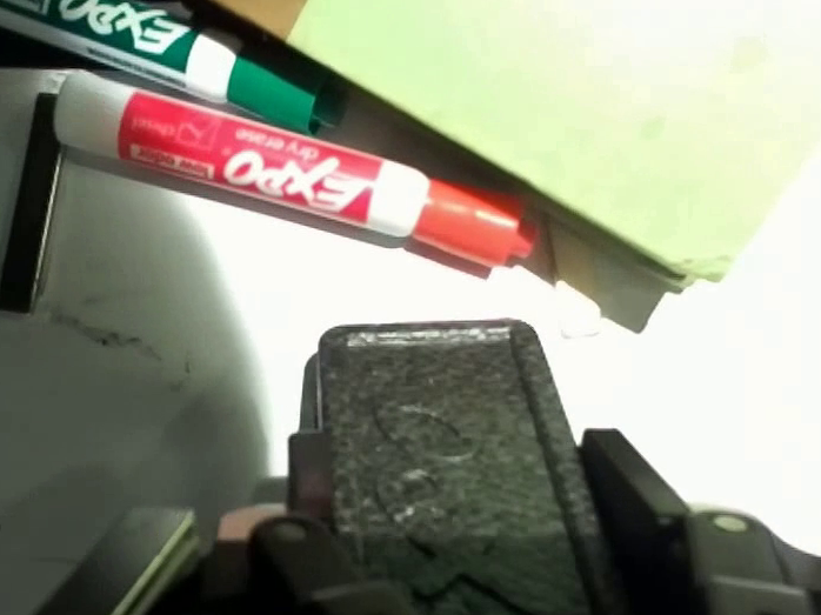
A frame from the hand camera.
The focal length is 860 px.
Whats the length of the red marker seen at [126, 122]
In centimetres, please.
Answer:
~12.1 cm
I'd like to know the width of the red marker seen at [126, 122]. In centimetres, please.
Answer:
~1.7 cm
